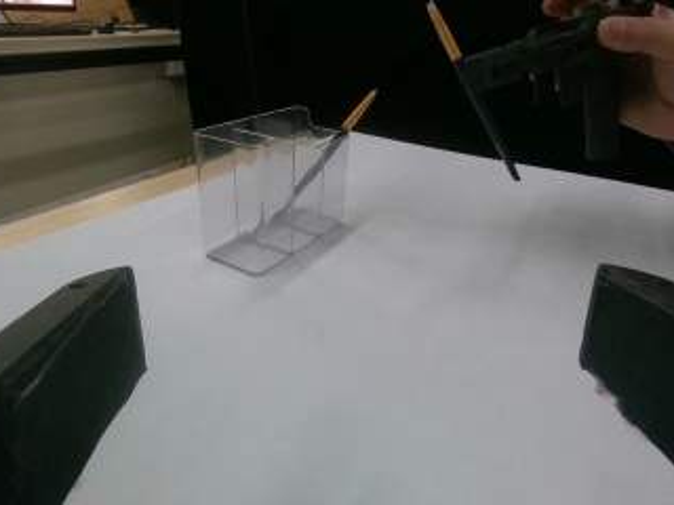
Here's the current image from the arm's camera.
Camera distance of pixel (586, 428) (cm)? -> I'd estimate 23.5 centimeters.
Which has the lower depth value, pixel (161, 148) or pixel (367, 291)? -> The closer one is pixel (367, 291).
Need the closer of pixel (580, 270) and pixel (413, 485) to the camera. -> Pixel (413, 485) is nearer the lens.
